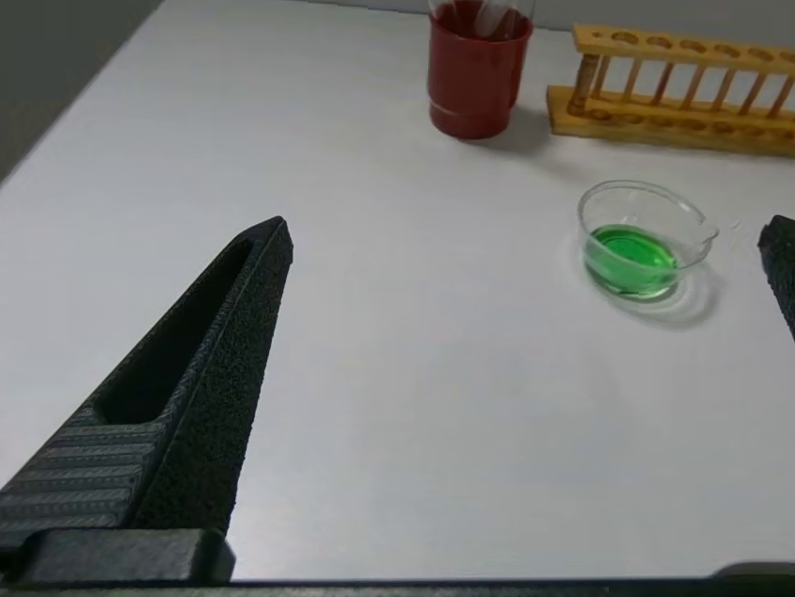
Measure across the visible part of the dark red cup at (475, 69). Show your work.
True size ≈ 7.3 cm
Edge pixels: (430, 59), (520, 80)
Size in pixels = √((520 - 430)² + (80 - 59)²) = 92 px
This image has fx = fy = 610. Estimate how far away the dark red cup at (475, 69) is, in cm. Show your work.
Depth = focal length × true size / size in pixels = 610 × 7.3 / 92 = 48.4 cm
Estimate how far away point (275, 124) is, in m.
0.483
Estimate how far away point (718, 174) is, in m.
0.514
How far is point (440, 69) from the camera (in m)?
0.479
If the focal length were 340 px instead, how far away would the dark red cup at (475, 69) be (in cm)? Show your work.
Depth = focal length × true size / size in pixels = 340 × 7.3 / 92 = 27.0 cm
